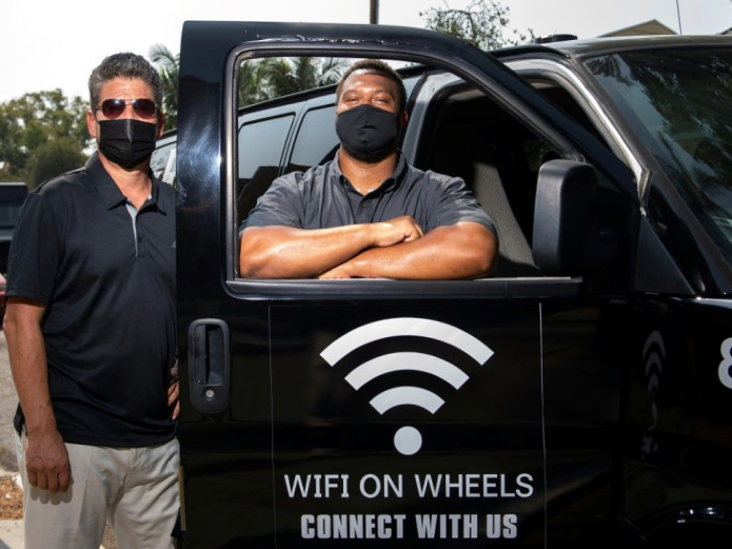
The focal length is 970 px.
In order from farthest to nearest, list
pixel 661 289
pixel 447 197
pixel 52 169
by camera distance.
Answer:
pixel 52 169
pixel 447 197
pixel 661 289

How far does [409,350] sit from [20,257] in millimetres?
1072

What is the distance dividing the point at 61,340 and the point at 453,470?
1119 mm

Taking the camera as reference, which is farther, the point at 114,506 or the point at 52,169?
the point at 52,169

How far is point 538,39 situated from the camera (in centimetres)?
347

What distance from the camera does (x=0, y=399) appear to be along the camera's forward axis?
917 cm

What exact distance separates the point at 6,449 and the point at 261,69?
16.5 feet

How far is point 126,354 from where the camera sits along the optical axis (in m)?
2.61

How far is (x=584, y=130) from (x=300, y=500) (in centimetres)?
115

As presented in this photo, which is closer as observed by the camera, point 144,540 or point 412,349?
point 412,349

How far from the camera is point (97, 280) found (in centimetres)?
260

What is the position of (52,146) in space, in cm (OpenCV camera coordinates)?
(-2481, -1008, 7660)

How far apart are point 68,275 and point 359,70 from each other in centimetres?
98

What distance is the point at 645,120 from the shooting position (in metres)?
2.55

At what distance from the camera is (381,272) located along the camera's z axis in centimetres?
238

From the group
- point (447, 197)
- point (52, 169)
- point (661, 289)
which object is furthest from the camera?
point (52, 169)

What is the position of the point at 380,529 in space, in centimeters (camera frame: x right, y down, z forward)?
(4, 61, 232)

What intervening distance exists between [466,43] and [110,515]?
1716 mm

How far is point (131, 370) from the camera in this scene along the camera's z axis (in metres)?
2.62

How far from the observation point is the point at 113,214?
106 inches

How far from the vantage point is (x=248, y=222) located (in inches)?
100

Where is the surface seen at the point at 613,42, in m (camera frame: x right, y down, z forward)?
(0.76, -0.71, 2.97)

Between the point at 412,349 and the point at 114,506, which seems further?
the point at 114,506
